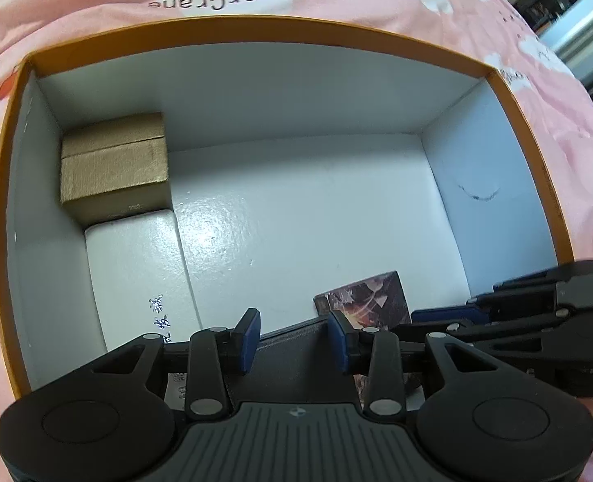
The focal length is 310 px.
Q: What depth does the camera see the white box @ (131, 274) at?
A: ~0.144 m
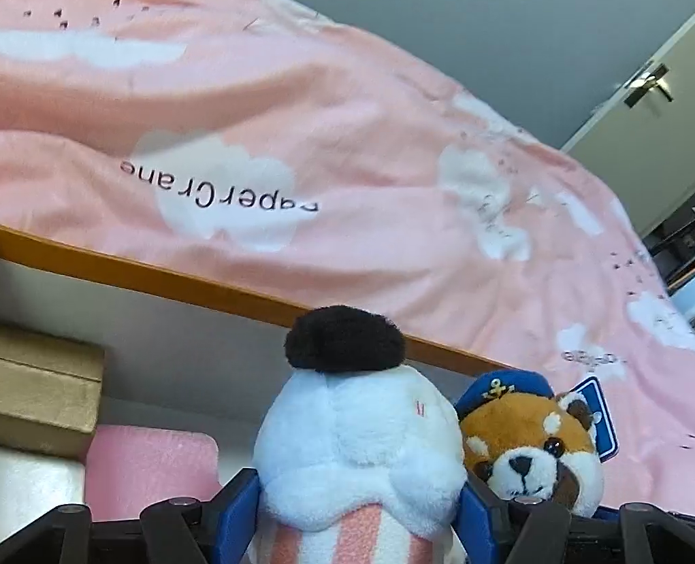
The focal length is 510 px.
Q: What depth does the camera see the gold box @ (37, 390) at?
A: ~0.182 m
